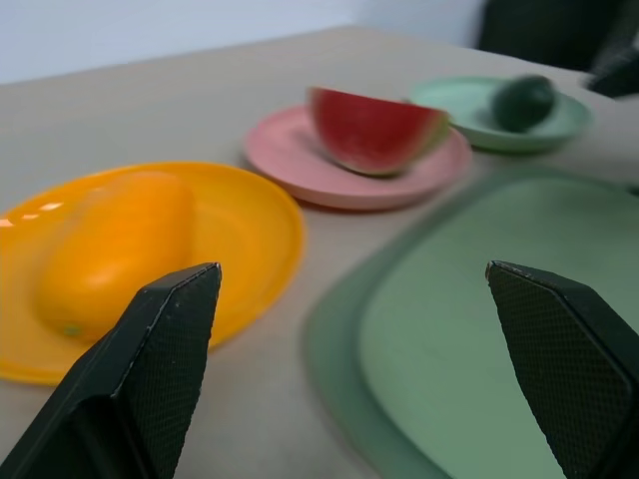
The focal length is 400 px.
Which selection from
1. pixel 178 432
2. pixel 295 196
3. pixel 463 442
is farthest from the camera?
pixel 295 196

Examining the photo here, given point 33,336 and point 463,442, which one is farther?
point 33,336

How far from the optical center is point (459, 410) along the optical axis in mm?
163

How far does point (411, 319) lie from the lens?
0.204 meters

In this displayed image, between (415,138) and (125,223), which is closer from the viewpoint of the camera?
(125,223)

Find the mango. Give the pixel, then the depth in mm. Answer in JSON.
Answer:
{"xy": [115, 239], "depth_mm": 191}

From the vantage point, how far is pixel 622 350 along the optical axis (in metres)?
0.061

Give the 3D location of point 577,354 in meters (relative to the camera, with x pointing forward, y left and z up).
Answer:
(0.068, -0.045, -0.020)

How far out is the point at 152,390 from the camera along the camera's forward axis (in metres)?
0.064

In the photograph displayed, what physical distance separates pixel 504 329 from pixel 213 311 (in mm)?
71

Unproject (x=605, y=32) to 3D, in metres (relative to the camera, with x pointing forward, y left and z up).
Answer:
(0.871, -0.641, 0.473)

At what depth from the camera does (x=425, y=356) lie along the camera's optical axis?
185 millimetres

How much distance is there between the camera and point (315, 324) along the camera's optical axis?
203mm

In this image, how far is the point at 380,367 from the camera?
7.11 inches

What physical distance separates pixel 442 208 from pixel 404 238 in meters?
0.054

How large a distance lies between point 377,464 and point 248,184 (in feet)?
0.679

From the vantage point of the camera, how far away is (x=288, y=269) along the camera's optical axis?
8.57 inches

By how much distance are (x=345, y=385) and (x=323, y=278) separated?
0.072m
